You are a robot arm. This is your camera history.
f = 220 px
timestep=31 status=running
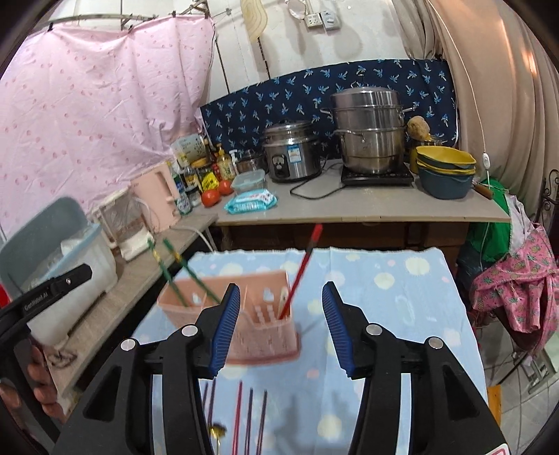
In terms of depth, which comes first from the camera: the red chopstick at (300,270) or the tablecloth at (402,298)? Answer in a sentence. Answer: Of the red chopstick at (300,270) and the tablecloth at (402,298), the lower depth value goes to the red chopstick.
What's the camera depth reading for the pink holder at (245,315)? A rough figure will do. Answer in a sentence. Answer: Relative to the camera, the pink holder at (245,315) sits at a depth of 10 inches.
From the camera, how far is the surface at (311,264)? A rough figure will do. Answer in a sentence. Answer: The camera is separated from the surface at (311,264) by 20 inches.
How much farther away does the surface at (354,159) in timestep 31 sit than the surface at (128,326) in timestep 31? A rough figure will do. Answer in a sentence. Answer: The offset in depth of the surface at (354,159) in timestep 31 relative to the surface at (128,326) in timestep 31 is 13 inches.
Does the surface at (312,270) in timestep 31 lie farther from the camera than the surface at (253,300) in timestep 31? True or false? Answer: True.
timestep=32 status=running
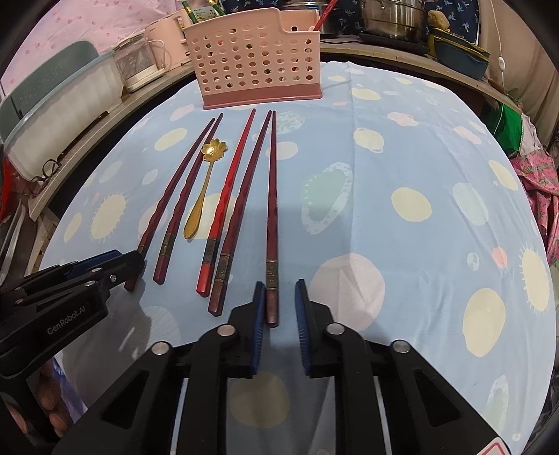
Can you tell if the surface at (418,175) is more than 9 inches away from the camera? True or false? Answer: False.
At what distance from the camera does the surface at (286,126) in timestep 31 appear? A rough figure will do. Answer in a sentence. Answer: Along the camera's viewing axis, the surface at (286,126) in timestep 31 is 33 inches out.
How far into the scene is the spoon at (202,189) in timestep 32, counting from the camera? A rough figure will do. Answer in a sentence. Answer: From the look of it, the spoon at (202,189) in timestep 32 is 7 inches from the camera.
